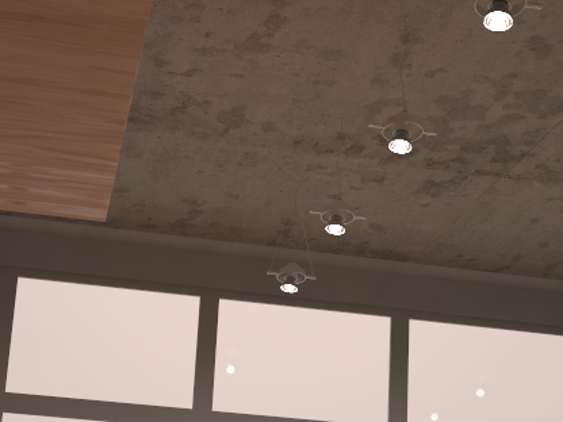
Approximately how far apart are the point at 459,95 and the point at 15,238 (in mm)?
2506

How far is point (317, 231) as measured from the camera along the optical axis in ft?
19.8

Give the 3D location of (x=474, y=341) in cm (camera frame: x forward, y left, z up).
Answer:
(635, -103, -70)

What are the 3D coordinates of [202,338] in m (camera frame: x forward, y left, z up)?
(6.03, 0.40, -0.65)

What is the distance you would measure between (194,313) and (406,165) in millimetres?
1495

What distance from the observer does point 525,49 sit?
166 inches

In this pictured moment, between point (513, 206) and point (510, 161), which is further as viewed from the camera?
point (513, 206)

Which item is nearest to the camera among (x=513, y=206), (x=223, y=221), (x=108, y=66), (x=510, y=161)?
(x=108, y=66)

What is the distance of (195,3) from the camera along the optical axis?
403 centimetres

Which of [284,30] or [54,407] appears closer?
[284,30]

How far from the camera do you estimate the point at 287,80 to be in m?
4.52

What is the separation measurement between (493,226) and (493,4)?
2826 millimetres

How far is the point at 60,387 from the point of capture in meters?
5.80

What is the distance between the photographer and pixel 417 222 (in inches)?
230

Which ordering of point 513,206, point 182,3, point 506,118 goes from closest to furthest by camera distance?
point 182,3
point 506,118
point 513,206

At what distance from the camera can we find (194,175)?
17.8ft

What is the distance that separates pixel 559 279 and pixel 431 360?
35.4 inches

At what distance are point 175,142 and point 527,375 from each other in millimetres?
2452

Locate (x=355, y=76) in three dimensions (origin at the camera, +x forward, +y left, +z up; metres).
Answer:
(4.46, -0.27, 0.49)

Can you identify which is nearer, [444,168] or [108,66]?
[108,66]

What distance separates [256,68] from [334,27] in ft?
1.37

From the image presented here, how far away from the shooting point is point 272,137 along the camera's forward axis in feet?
16.4

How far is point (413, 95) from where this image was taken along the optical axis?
4582 millimetres
